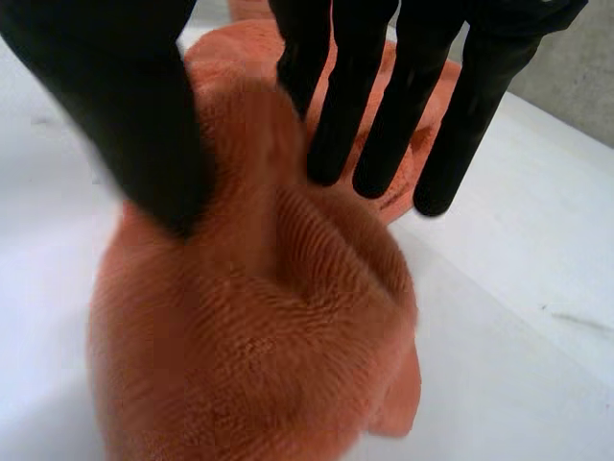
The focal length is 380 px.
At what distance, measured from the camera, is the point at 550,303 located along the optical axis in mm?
233

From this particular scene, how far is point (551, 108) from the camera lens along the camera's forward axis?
0.616 meters

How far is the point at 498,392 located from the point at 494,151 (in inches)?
11.33

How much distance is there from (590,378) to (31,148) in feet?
1.175

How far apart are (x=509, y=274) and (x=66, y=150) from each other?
0.302 metres

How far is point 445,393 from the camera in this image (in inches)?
6.97

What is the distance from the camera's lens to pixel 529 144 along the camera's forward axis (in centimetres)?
43.3

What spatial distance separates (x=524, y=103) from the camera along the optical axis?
0.609m

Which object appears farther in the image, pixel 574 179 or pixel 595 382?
pixel 574 179

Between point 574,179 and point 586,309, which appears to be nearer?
point 586,309

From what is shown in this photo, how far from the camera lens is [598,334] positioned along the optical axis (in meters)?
0.224

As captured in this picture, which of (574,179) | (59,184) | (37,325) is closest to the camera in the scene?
(37,325)

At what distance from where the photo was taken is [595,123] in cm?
58.6

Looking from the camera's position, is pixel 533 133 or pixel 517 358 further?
pixel 533 133

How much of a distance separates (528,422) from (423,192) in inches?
4.99

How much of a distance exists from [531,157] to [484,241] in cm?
20.0

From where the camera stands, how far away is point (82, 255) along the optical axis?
198 millimetres

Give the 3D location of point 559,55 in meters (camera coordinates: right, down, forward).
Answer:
(0.401, -0.269, 0.585)

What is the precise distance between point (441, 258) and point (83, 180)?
9.09 inches

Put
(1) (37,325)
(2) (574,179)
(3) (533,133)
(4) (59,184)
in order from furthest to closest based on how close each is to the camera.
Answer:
(3) (533,133) → (2) (574,179) → (4) (59,184) → (1) (37,325)

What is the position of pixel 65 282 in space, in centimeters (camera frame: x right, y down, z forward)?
(-11.8, 2.7, 18.5)

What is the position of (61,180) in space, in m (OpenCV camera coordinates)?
(-0.148, -0.029, 0.230)

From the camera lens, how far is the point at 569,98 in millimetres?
595
